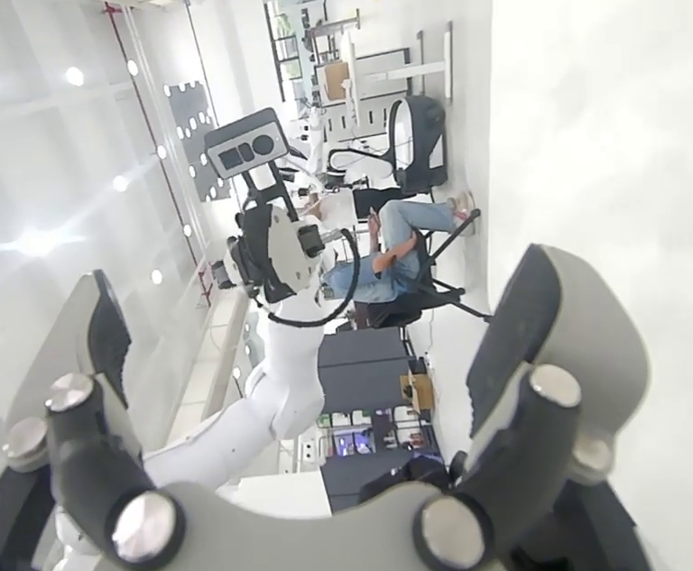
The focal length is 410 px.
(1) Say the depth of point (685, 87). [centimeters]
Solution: approximately 24cm
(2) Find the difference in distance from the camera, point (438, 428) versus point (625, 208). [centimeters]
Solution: approximately 469cm
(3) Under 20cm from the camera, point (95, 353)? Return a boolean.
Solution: true
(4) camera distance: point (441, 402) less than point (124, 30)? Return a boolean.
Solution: true
